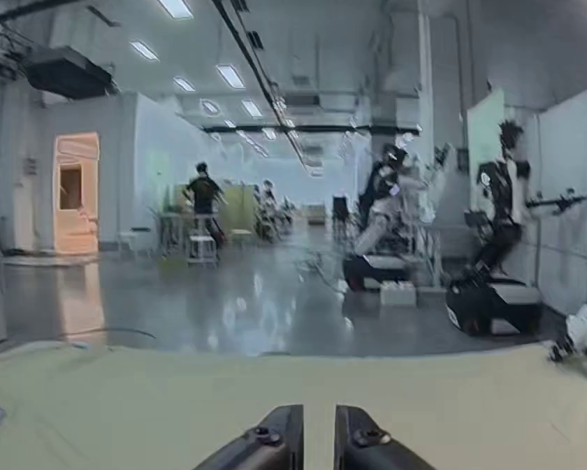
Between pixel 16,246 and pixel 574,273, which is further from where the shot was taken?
Pixel 16,246.
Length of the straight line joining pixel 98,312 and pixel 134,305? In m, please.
0.37 m.
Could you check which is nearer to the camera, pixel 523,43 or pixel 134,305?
Pixel 134,305.
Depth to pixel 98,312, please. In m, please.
3.23 m.
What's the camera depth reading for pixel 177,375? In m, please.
0.89 m.
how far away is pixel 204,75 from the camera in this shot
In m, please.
7.37 m.
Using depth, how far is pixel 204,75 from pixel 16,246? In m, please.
4.76 m.
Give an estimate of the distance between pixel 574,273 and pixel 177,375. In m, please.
2.93 m.
